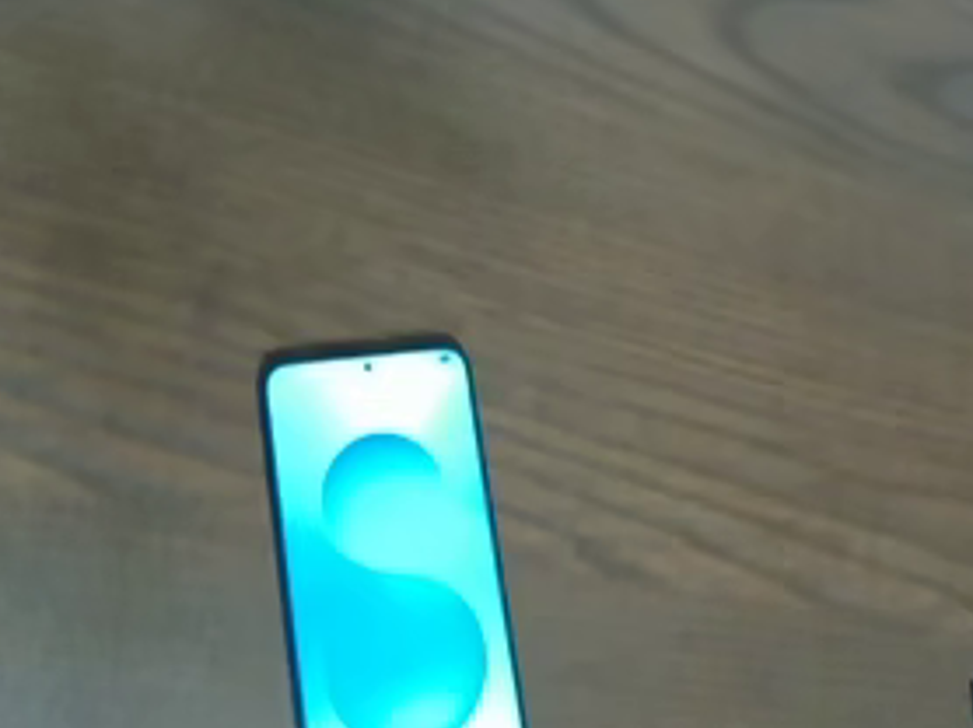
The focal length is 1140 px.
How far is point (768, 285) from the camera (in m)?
0.475
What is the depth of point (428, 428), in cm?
39.4
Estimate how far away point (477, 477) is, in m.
0.396
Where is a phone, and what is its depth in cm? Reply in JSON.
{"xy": [390, 558], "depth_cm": 37.7}
